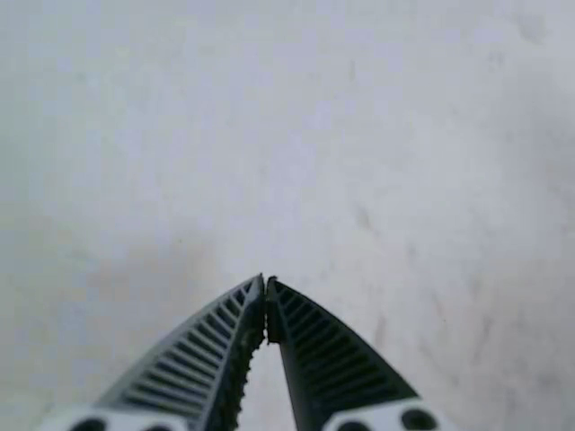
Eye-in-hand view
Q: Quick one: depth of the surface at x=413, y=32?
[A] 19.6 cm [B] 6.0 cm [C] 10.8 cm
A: [A] 19.6 cm
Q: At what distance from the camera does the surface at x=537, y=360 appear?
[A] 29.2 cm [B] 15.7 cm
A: [B] 15.7 cm
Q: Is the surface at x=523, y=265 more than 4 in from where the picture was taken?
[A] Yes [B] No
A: [A] Yes
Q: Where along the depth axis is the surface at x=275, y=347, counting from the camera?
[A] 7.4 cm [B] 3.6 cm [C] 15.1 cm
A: [C] 15.1 cm
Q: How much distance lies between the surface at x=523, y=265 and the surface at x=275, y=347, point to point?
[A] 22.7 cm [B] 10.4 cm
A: [B] 10.4 cm
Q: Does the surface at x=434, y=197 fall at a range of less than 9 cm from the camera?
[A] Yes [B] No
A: [B] No
